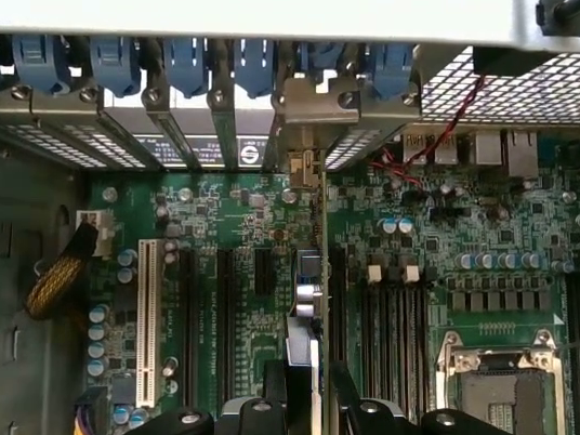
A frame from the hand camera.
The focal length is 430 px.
**What's the spatial distance between the motherboard seen at [240, 226] and the spot at pixel [162, 214] (inches)?**
1.7

**Need depth of the gpu seen at [305, 307] from the camera. Report lengths in inches.**
5.4

**From where this photo was taken, how far away is the motherboard seen at [240, 226] (inches)?**
9.5

**So how far away from us is the spot at pixel [222, 36] in this picture (inches)?**
3.7

**What is the depth value of the spot at pixel [42, 285] (inches)?**
6.4

